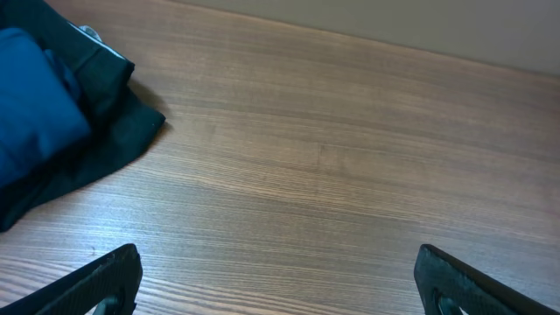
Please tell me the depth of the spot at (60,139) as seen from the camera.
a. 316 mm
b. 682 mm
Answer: a
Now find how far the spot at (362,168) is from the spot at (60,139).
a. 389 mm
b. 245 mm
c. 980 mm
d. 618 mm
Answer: a
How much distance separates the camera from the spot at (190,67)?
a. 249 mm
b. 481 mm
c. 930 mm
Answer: b
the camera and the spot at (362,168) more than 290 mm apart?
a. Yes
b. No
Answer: a
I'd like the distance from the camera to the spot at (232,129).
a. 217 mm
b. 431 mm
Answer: b
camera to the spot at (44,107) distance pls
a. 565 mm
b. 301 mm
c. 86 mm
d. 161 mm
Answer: b
